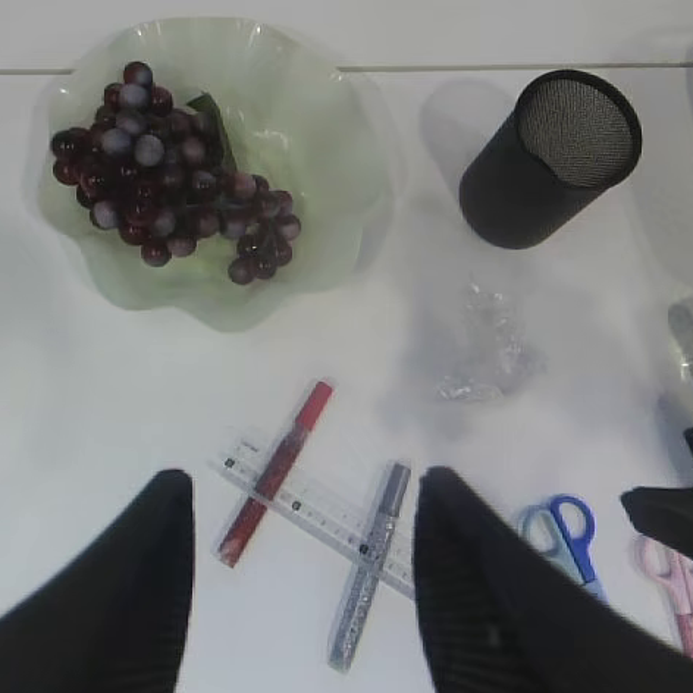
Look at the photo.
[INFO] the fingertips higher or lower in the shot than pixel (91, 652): higher
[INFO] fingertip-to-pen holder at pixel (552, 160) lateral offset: right by 17cm
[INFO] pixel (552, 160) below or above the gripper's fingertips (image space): above
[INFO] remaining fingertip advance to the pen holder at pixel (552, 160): 40cm
